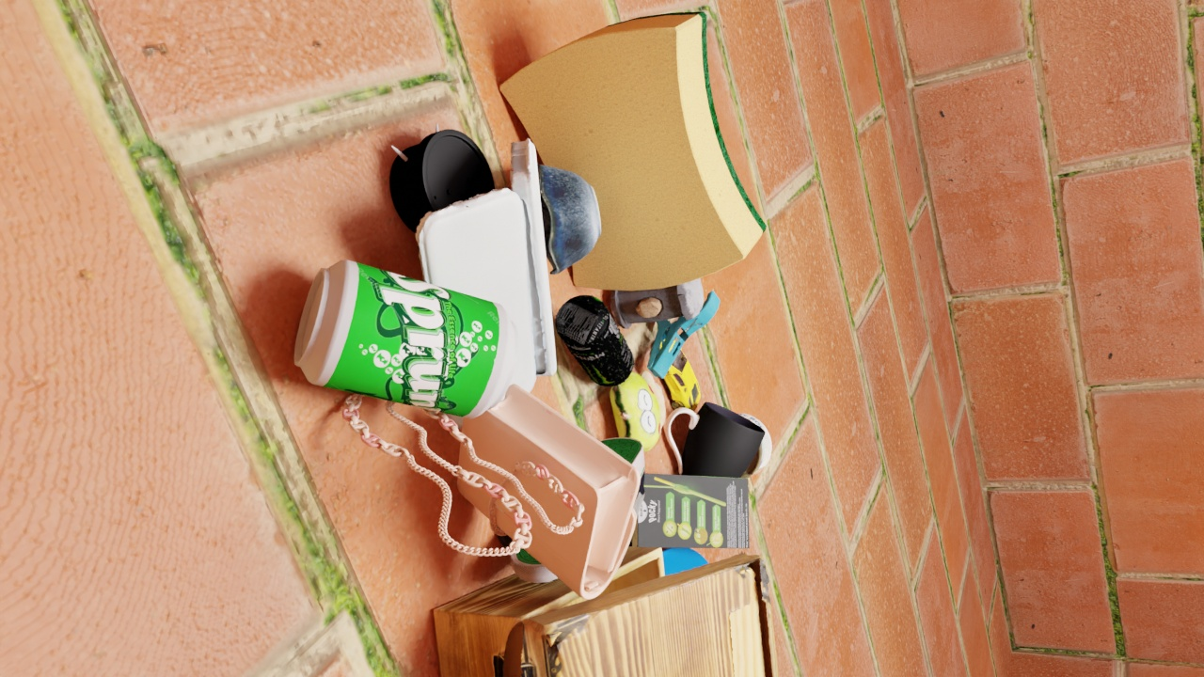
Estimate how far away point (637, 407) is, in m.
0.94
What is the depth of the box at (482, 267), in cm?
72.6
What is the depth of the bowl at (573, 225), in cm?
82.4
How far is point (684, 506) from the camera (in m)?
0.97
